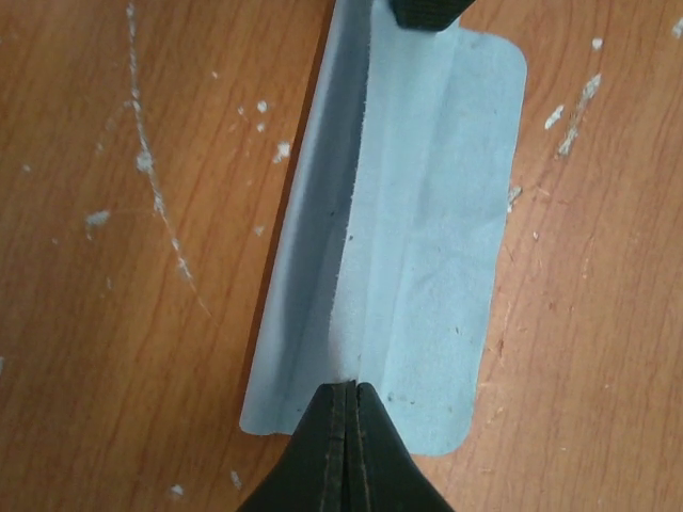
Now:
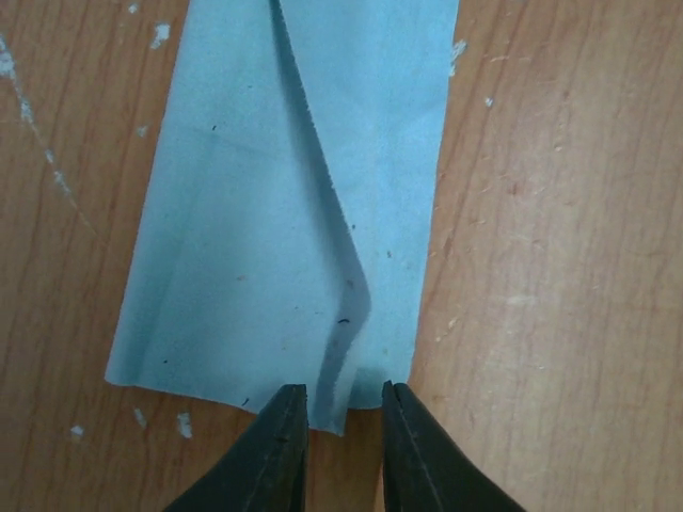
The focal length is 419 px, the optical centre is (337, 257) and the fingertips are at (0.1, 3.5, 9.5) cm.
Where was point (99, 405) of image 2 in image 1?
[200, 468]
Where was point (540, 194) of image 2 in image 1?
[569, 311]
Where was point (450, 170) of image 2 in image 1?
[505, 286]
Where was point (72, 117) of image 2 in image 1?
[199, 213]
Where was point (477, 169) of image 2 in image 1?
[524, 287]
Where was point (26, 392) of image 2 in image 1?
[134, 452]
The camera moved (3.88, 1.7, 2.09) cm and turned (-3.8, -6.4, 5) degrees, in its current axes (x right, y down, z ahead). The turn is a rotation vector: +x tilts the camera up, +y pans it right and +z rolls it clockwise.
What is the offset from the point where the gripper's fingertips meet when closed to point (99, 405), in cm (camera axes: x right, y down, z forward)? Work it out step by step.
Same point in image 1: (200, 468)
Lens distortion: small
Without the rotation = (200, 468) rotated by (3.8, 6.4, -5) degrees = (270, 438)
Disparity in x = 270 - 99 = 171 px
Pixels from centre = 270 - 337 = -67 px
Depth = (focal length * move right - pixels from centre * move ahead) / disparity = (419 * 3.88 - (-67) * 2.09) / 171 = (1625.72 - (-140.03)) / 171 = 1765.75 / 171 = 10.3 cm
Right of the camera = (x - centre x) * depth / focal length = (99 - 337) * 10.3 / 419 = -5.9 cm
Down from the camera = (y - centre y) * depth / focal length = (405 - 257) * 10.3 / 419 = 3.6 cm
From the fingertips = (right, down, depth) - fingertips = (-5.9, 3.6, 10.3) - (0.1, 3.5, 9.5) = (-6.0, 0.1, 0.8) cm
If I closed now, would that point be between the fingertips? no
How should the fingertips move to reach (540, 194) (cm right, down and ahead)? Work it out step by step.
Same point in image 1: (569, 311)
Lens distortion: small
Without the rotation = (569, 311) rotated by (3.8, 6.4, -5) degrees = (636, 262)
Disparity in x = 636 - 540 = 96 px
Pixels from centre = 636 - 337 = 299 px
Depth = (focal length * move right - pixels from centre * move ahead) / disparity = (419 * 3.88 - 299 * 2.09) / 96 = (1625.72 - 624.91) / 96 = 1000.81 / 96 = 10.4 cm
Right of the camera = (x - centre x) * depth / focal length = (540 - 337) * 10.4 / 419 = 5.0 cm
Down from the camera = (y - centre y) * depth / focal length = (194 - 257) * 10.4 / 419 = -1.6 cm
From the fingertips = (right, down, depth) - fingertips = (5.0, -1.6, 10.4) - (0.1, 3.5, 9.5) = (4.9, -5.1, 0.9) cm
If I closed now, would that point be between the fingertips? no
